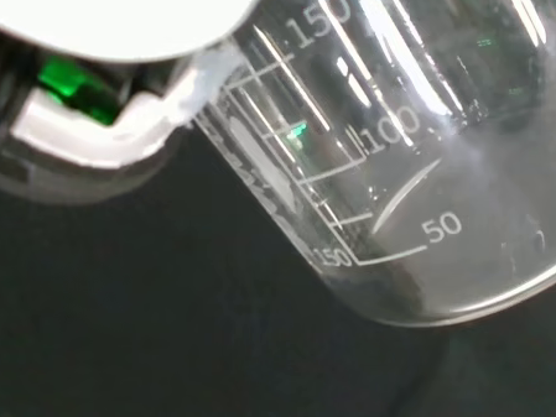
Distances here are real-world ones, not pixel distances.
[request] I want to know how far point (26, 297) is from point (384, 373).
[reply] 0.151 m
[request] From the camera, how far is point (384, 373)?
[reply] 0.316 m
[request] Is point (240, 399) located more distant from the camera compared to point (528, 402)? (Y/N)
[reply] N
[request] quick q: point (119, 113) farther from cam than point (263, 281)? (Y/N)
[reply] N
